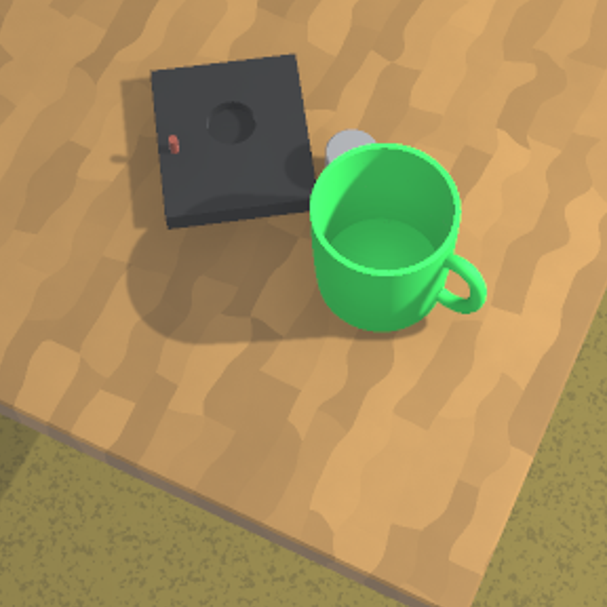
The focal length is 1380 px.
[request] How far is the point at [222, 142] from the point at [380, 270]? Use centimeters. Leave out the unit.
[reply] 19.1
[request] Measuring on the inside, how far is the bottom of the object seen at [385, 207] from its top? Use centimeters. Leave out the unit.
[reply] 8.7
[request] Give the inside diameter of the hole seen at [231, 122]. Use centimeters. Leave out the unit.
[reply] 3.4
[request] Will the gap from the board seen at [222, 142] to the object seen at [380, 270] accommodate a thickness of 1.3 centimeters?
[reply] yes
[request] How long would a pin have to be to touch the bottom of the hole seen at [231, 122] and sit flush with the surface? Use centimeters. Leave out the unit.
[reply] 0.9
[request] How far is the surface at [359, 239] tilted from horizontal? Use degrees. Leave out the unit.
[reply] 0
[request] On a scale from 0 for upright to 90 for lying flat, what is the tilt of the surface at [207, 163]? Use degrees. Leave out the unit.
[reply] 90
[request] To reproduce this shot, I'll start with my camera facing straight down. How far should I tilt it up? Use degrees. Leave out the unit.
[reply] 24
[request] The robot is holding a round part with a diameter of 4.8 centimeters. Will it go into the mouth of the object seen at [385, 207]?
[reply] yes
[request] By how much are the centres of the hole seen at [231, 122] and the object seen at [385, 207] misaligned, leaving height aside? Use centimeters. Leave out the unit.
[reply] 14.6
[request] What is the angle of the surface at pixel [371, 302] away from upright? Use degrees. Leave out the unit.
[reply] 2
